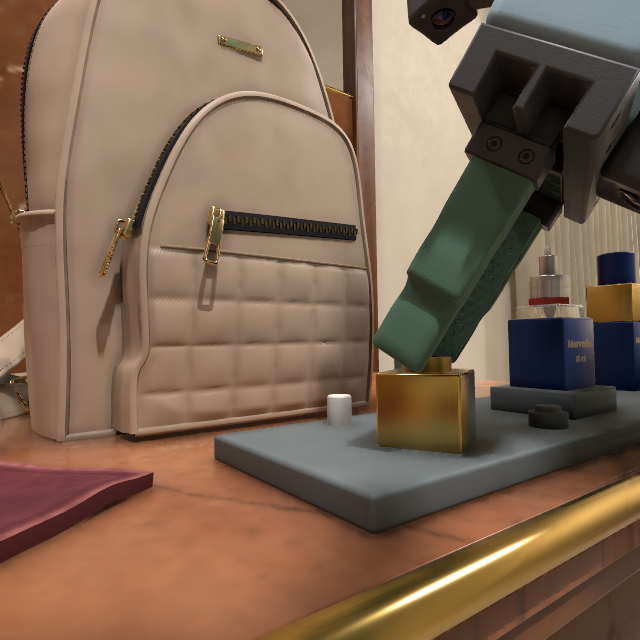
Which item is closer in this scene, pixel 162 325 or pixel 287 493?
pixel 287 493

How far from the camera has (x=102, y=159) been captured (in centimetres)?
27.2

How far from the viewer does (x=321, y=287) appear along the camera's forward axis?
1.082 feet

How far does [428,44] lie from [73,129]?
1004 millimetres

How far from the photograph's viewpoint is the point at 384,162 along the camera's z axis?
950 mm

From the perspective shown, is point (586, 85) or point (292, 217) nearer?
point (586, 85)

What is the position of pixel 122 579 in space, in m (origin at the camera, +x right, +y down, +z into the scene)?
(-0.047, 0.061, 0.112)

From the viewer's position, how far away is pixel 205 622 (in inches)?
3.72

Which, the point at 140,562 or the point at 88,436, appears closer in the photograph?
the point at 140,562

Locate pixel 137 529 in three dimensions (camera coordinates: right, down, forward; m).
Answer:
(-0.055, 0.063, 0.142)

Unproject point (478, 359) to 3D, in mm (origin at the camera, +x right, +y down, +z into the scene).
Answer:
(371, 92, 1107)

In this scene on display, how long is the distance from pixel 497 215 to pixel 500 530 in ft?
0.315

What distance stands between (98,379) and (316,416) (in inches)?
5.78

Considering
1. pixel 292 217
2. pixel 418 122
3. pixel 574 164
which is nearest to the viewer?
pixel 574 164

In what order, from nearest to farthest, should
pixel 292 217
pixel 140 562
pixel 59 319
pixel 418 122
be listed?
pixel 140 562
pixel 59 319
pixel 292 217
pixel 418 122

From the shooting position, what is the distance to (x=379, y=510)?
0.135 m

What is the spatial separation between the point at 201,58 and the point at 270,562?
0.302 metres

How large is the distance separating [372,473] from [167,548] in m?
0.065

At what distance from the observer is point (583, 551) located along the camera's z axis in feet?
0.490

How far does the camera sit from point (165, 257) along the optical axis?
263 millimetres

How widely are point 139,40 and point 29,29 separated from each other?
1.391 feet

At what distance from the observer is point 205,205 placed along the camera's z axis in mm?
276

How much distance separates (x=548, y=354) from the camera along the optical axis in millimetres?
264
